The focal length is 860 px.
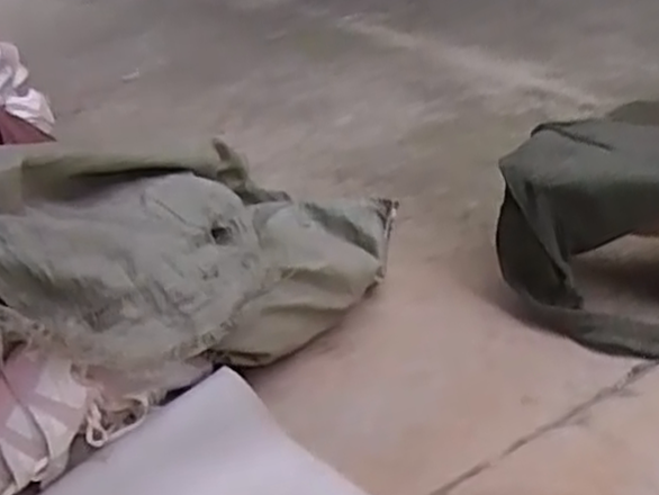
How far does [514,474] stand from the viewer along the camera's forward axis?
1.030 metres

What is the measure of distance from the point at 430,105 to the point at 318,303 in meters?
0.985

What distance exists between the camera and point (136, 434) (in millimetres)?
1113

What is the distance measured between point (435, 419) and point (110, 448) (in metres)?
0.419

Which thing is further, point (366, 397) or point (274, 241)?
point (274, 241)

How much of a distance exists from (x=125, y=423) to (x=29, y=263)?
24.4cm

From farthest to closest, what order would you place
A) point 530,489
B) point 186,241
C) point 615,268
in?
point 615,268, point 186,241, point 530,489

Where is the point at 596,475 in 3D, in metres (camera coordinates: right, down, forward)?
(0.318, 0.271, 1.006)

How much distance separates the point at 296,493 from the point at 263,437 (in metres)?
0.099

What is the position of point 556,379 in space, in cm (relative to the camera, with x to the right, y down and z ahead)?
(31.5, 18.4, 117.8)

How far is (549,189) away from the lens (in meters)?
1.213

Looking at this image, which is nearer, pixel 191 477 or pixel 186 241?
pixel 191 477

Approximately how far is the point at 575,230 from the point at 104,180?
0.680m

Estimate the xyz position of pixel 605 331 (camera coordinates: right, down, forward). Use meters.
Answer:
(0.402, 0.122, 1.232)

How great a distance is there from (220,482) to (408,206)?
0.790 meters

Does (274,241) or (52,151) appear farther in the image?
(274,241)

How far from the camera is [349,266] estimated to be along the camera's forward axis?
1.363 m

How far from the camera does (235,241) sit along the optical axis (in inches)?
49.10

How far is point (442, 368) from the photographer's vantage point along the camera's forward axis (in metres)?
1.240

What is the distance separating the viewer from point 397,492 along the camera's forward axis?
41.15 inches

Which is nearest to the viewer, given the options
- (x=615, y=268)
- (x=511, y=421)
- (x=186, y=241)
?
(x=511, y=421)

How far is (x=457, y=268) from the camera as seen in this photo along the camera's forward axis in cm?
148.0

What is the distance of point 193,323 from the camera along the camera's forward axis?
45.38 inches
